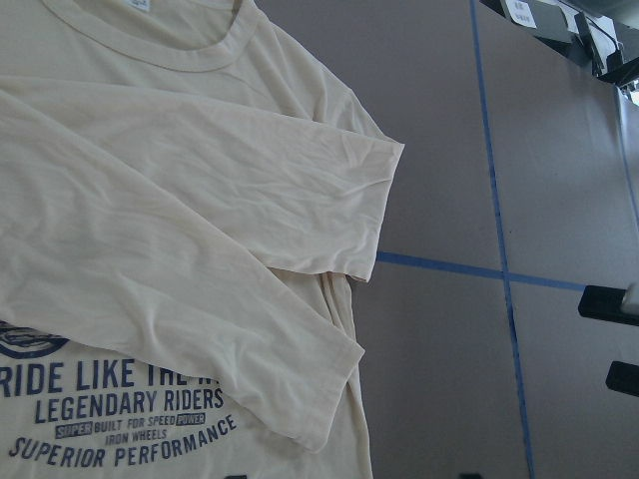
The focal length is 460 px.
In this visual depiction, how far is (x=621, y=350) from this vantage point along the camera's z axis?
0.66m

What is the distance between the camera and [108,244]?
0.980 ft

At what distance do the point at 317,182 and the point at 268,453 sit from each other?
217mm

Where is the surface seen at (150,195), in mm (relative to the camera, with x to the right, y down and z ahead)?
(-116, -32, 318)

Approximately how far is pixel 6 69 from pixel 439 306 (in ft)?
1.32

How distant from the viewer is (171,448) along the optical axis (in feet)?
0.97

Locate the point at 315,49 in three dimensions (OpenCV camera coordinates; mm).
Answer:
(-5, -189, 454)

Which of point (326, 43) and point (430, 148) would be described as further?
point (430, 148)

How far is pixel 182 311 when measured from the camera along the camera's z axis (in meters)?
0.32

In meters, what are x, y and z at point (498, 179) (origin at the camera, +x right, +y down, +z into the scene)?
(0.223, -0.079, 0.581)

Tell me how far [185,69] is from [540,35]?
2.417 feet

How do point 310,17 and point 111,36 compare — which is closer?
point 111,36

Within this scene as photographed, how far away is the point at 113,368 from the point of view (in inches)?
11.34

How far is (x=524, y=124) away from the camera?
2.136 ft

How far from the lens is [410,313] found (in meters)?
0.44

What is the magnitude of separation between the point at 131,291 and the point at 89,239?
1.66 inches

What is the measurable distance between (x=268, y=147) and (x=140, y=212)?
4.74 inches

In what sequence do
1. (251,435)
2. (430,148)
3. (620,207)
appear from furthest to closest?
(620,207)
(430,148)
(251,435)

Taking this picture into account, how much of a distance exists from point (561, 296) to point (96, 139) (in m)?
0.56

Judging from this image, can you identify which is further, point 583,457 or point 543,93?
point 543,93

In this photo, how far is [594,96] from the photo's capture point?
81.7 cm

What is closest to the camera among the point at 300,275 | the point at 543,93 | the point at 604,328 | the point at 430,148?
the point at 300,275

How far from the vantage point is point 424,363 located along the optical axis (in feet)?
1.43
